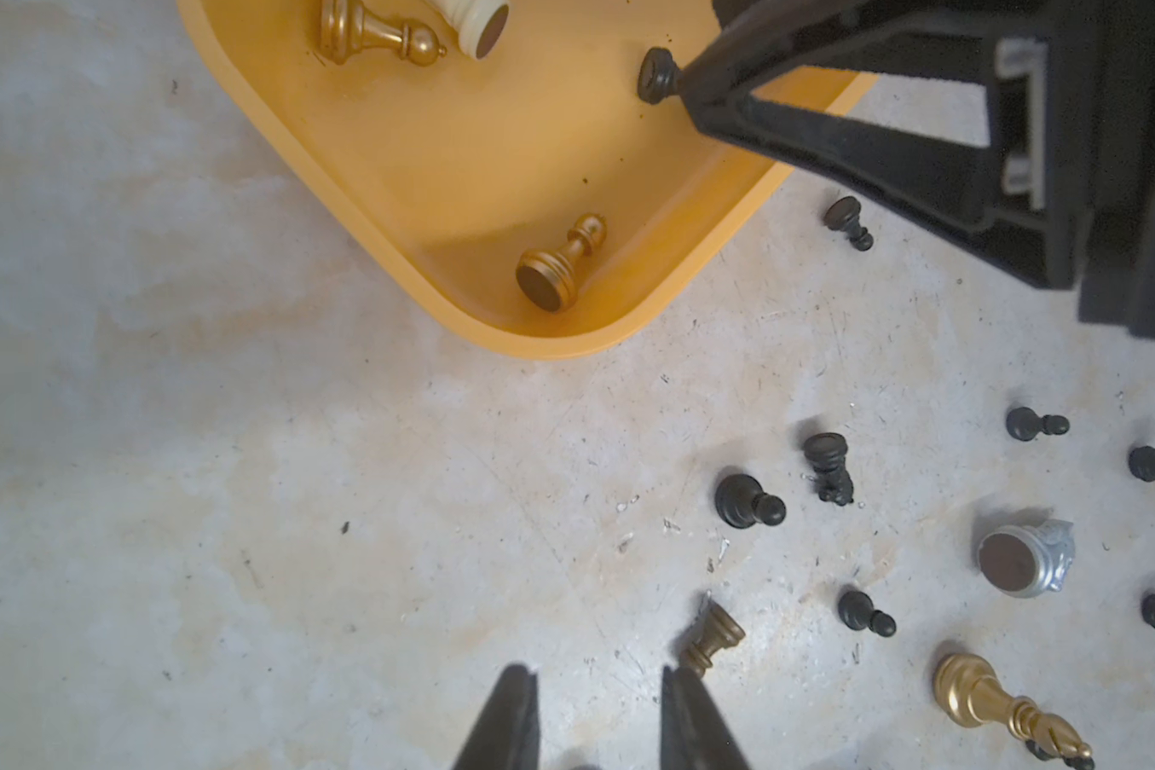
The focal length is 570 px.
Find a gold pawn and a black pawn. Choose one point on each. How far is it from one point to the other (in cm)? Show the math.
Gold pawn: pixel (350, 27), depth ≈ 19.6 cm
Black pawn: pixel (747, 507), depth ≈ 22.6 cm
Offset in the image plane ≈ 21.7 cm
Depth offset = 22.6 − 19.6 = 3.0 cm
Straight-line distance = √(offset in the image plane² + depth offset²) = √(21.7² + 3.0²) = 21.9 cm
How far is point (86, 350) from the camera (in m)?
0.186
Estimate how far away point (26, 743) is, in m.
0.175
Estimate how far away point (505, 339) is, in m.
0.156
